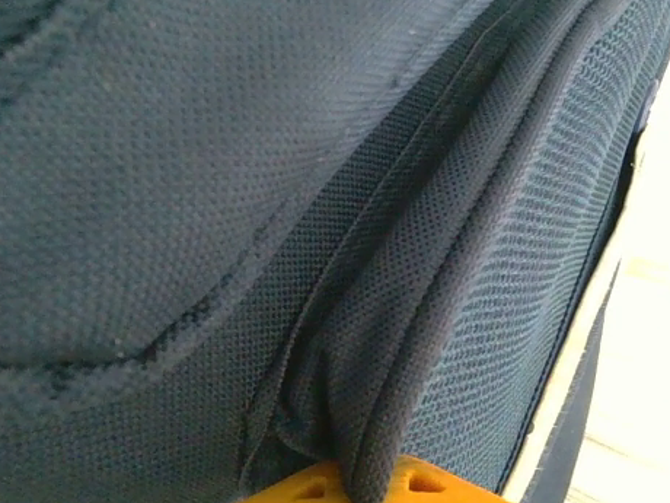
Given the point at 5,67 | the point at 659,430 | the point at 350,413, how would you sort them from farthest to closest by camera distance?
the point at 659,430 > the point at 350,413 > the point at 5,67

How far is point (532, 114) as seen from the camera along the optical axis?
86 millimetres

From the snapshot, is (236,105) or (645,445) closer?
(236,105)

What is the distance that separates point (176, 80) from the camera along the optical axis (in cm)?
6.7

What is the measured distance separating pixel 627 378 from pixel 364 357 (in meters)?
0.703

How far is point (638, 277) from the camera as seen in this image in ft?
2.315

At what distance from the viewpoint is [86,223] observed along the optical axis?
0.065 m

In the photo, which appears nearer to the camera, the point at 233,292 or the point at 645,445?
the point at 233,292

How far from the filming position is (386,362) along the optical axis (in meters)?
0.076

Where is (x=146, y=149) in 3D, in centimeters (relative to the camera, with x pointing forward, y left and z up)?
(6.6, 2.1, 1.1)

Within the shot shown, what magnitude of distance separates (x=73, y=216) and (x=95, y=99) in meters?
0.013

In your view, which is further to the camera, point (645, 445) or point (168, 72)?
point (645, 445)

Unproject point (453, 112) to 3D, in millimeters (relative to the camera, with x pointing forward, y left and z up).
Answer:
(92, -19, 22)

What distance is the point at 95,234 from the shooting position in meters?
0.065

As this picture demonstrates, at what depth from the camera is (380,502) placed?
7.2 cm

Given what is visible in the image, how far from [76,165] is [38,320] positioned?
0.017 m

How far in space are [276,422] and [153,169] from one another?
0.151 ft

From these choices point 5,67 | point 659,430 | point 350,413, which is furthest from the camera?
point 659,430

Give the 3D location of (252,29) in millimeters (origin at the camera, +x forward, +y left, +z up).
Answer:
(71, 10, 27)

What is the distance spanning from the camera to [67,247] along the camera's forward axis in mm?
64

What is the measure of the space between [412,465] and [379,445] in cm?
1.2

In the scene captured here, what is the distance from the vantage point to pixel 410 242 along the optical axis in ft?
0.261

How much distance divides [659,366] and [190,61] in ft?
2.411
